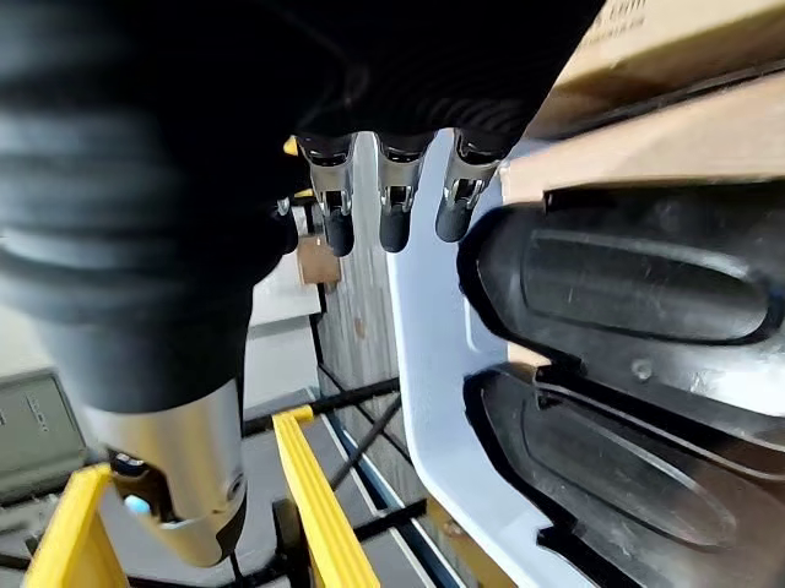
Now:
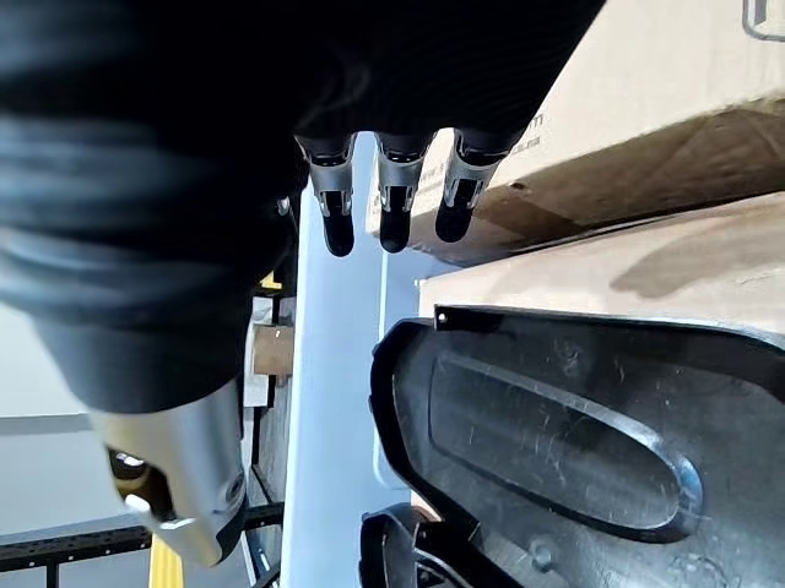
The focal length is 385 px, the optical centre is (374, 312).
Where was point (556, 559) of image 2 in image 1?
[655, 372]
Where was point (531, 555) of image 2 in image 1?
[633, 373]
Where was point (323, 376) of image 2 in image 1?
[419, 271]
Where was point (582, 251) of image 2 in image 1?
[681, 117]
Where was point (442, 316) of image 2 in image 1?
[550, 199]
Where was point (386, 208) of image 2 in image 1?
on the gripper
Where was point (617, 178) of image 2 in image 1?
[719, 45]
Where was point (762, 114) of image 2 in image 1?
out of view
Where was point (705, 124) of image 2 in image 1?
out of view
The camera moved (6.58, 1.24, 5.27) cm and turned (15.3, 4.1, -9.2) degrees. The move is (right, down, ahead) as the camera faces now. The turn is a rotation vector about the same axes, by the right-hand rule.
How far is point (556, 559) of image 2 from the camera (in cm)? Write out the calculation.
Match in image 1: (655, 372)
Lens distortion: small
Corrected for the turn = (655, 372) rotated by (-15.3, -4.1, 9.2) degrees = (617, 524)
Shift in x = 617 - 556 = 61 px
Pixels from centre = 617 - 374 = 243 px
Depth = (focal length * move right - pixels from centre * move ahead) / shift = (385 * 6.58 - 243 * 5.27) / 61 = (2533.3 - 1280.61) / 61 = 1252.69 / 61 = 20.5 cm
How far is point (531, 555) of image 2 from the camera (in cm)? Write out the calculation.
Match in image 1: (633, 373)
Lens distortion: small
Corrected for the turn = (633, 373) rotated by (-15.3, -4.1, 9.2) degrees = (595, 522)
Shift in x = 595 - 531 = 64 px
Pixels from centre = 595 - 374 = 221 px
Depth = (focal length * move right - pixels from centre * move ahead) / shift = (385 * 6.58 - 221 * 5.27) / 64 = (2533.3 - 1164.67) / 64 = 1368.63 / 64 = 21.4 cm
